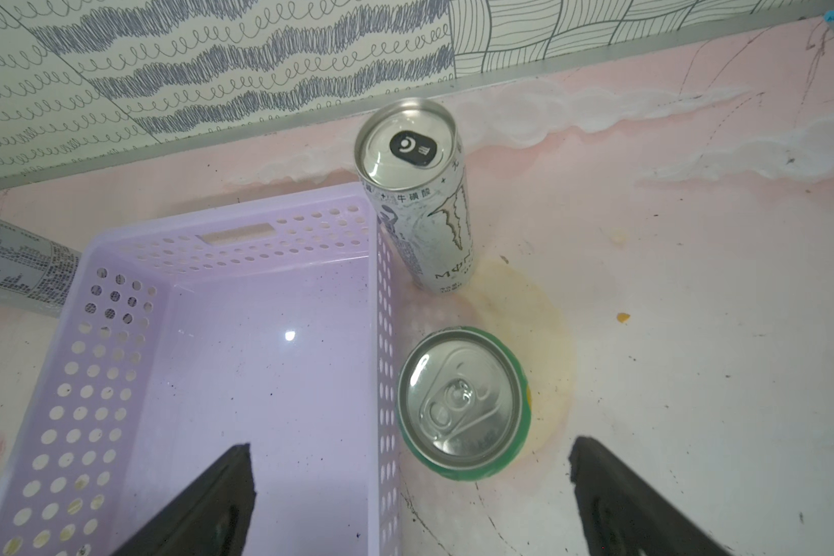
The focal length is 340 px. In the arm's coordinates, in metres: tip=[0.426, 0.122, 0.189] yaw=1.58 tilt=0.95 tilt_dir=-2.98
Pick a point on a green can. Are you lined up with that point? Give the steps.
Green can: at (463, 391)
Where the gripper would land if it went straight down: (438, 457)
Error right in the picture ≈ 0.012 m
Error up in the picture ≈ 0.025 m
Picture right, in the arm's axes = (cos(yaw), sin(yaw)) = (cos(1.58), sin(1.58)) = (-0.009, 1.000)
Picture up, in the arm's axes = (-sin(yaw), cos(yaw)) = (-1.000, -0.009)
Move = error right × picture right + error up × picture up = 0.012 × (-0.009, 1.000) + 0.025 × (-1.000, -0.009) = (-0.025, 0.012) m
Target = tip + move = (0.426, 0.122) + (-0.025, 0.012) = (0.401, 0.134) m
Distance to move = √((-0.025)² + 0.012²) = 0.028 m
Lined up (within 0.02 m)? 0.028 ≥ 0.02, so no
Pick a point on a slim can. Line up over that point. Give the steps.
Slim can: at (409, 158)
Where the gripper would land if it went straight down: (438, 457)
Error right in the picture ≈ -0.006 m
Error up in the picture ≈ 0.122 m
Picture right, in the arm's axes = (cos(yaw), sin(yaw)) = (cos(1.58), sin(1.58)) = (-0.009, 1.000)
Picture up, in the arm's axes = (-sin(yaw), cos(yaw)) = (-1.000, -0.009)
Move = error right × picture right + error up × picture up = -0.006 × (-0.009, 1.000) + 0.122 × (-1.000, -0.009) = (-0.122, -0.007) m
Target = tip + move = (0.426, 0.122) + (-0.122, -0.007) = (0.304, 0.115) m
Distance to move = √((-0.122)² + (-0.007)²) = 0.122 m
Lined up already (within 0.02 m)? 0.122 ≥ 0.02, so no
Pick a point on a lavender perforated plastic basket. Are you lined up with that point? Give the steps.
Lavender perforated plastic basket: at (222, 340)
Where the gripper would land if it went straight down: (438, 457)
Error right in the picture ≈ -0.213 m
Error up in the picture ≈ 0.087 m
Picture right, in the arm's axes = (cos(yaw), sin(yaw)) = (cos(1.58), sin(1.58)) = (-0.009, 1.000)
Picture up, in the arm's axes = (-sin(yaw), cos(yaw)) = (-1.000, -0.009)
Move = error right × picture right + error up × picture up = -0.213 × (-0.009, 1.000) + 0.087 × (-1.000, -0.009) = (-0.085, -0.214) m
Target = tip + move = (0.426, 0.122) + (-0.085, -0.214) = (0.341, -0.092) m
Distance to move = √((-0.085)² + (-0.214)²) = 0.230 m
Lined up (within 0.02 m)? 0.230 ≥ 0.02, so no
